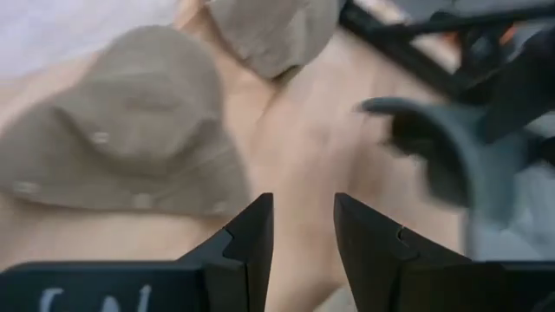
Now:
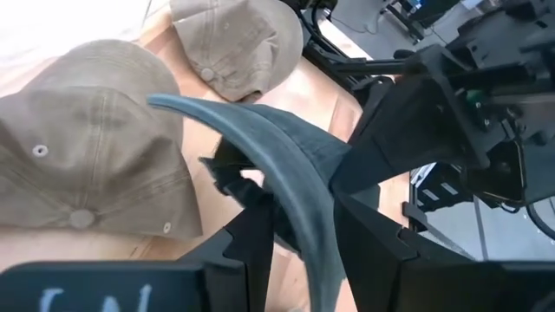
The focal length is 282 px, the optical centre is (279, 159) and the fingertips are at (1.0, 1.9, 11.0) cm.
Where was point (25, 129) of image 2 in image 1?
[85, 117]
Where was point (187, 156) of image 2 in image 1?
[233, 134]
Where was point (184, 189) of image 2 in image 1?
[233, 168]
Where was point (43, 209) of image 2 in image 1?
[109, 193]
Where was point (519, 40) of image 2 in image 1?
out of view
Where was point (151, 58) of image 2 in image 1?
[188, 41]
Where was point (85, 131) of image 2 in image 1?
[137, 117]
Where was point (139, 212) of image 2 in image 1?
[191, 193]
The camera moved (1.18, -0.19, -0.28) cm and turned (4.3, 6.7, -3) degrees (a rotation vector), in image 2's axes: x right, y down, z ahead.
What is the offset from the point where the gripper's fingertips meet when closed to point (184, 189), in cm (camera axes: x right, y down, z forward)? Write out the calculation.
Same point in image 1: (233, 168)
Lens distortion: small
Without the rotation = (233, 168) rotated by (-4.3, -6.7, 3) degrees = (197, 186)
Shift in x = 197 − 184 = 13 px
Pixels from centre = 197 − 279 = -82 px
Depth = (focal length × move right − pixels from centre × move ahead) ÷ shift = (282 × 1.18 − (-82) × (-0.28)) ÷ 13 = (332.76 − 22.96) ÷ 13 = 309.8 ÷ 13 = 23.8 cm
Right of the camera = (x − centre x) × depth ÷ focal length = (184 − 279) × 23.8 ÷ 282 = -8.0 cm
Down from the camera = (y − centre y) × depth ÷ focal length = (189 − 159) × 23.8 ÷ 282 = 2.5 cm
From the fingertips = (right, down, depth) − fingertips = (-8.0, 2.5, 23.8) − (1.0, 1.9, 11.0) = (-9.0, 0.6, 12.8) cm
Between the fingers? no
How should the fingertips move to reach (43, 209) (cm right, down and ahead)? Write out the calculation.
Same point in image 1: (109, 193)
Lens distortion: small
Without the rotation = (109, 193) rotated by (-4.3, -6.7, 3) degrees = (56, 208)
Shift in x = 56 − 43 = 13 px
Pixels from centre = 56 − 279 = -223 px
Depth = (focal length × move right − pixels from centre × move ahead) ÷ shift = (282 × 1.18 − (-223) × (-0.28)) ÷ 13 = (332.76 − 62.44) ÷ 13 = 270.32 ÷ 13 = 20.8 cm
Right of the camera ≈ -17.7 cm
Down from the camera ≈ 3.8 cm
From the fingertips = (right, down, depth) − fingertips = (-17.7, 3.8, 20.8) − (1.0, 1.9, 11.0) = (-18.7, 1.9, 9.8) cm
Between the fingers? no
